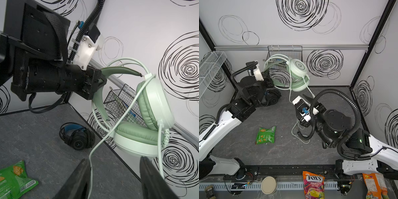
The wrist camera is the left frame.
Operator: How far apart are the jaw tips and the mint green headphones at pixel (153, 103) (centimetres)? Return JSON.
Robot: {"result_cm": 13.2}
